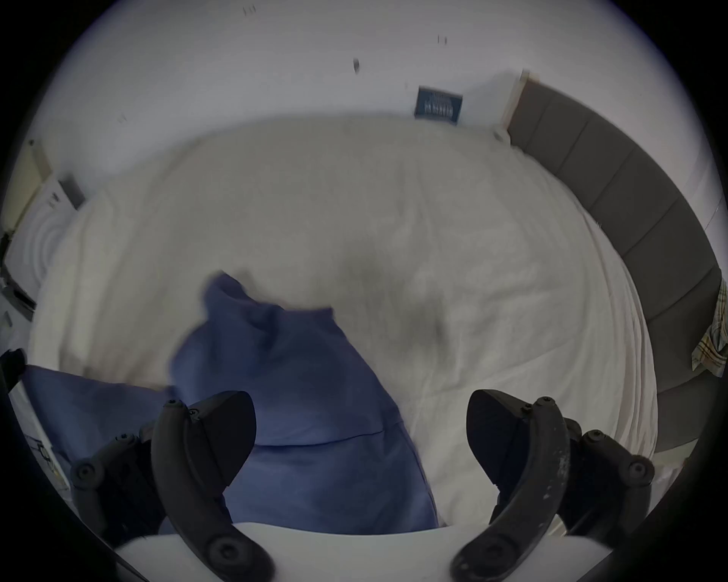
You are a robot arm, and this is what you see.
Along the viewing direction, how far away is the spot at pixel (369,146) (millimetres)? The range from the camera to the spot at pixel (369,146) is 378 millimetres.
Along the viewing direction, how far away is the spot at pixel (402,354) (millimetres)? The range from the camera to the spot at pixel (402,354) is 183 millimetres.
Along the viewing direction, how far away is the spot at pixel (378,366) (millimetres)? The range from the camera to the spot at pixel (378,366) is 178 millimetres.
